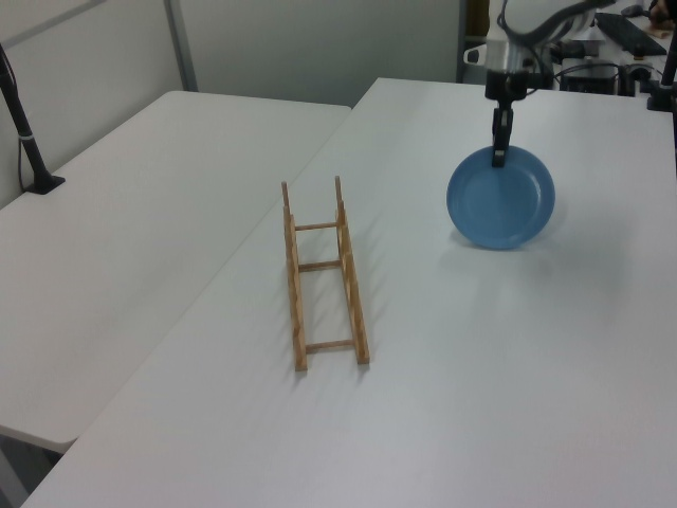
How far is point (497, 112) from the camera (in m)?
1.196
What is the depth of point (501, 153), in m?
1.224
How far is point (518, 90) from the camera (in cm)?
116.0
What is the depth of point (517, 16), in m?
0.998
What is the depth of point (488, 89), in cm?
118.3
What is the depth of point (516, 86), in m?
1.156
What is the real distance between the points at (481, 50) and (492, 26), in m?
0.047
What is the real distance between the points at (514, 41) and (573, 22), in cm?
9.7
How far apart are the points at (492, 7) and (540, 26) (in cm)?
16.2
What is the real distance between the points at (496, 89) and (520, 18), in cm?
18.2
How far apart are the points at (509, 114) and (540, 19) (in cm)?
21.4
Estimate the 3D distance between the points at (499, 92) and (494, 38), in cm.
9.4
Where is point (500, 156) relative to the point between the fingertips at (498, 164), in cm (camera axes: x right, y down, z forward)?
-0.2, -1.3, -2.6
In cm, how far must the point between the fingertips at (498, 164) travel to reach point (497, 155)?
3.0
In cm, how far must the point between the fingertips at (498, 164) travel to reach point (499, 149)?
3.9
